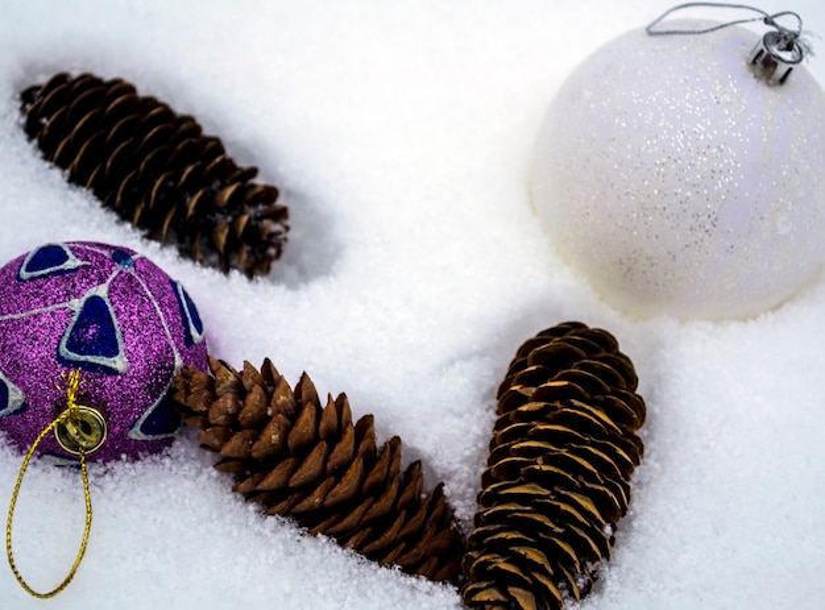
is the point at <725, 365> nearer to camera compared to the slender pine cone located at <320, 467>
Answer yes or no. No
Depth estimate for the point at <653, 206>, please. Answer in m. About 0.380m
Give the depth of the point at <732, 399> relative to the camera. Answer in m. About 0.391m
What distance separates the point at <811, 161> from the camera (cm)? About 37.8cm
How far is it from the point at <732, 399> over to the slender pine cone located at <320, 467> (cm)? About 13.4cm
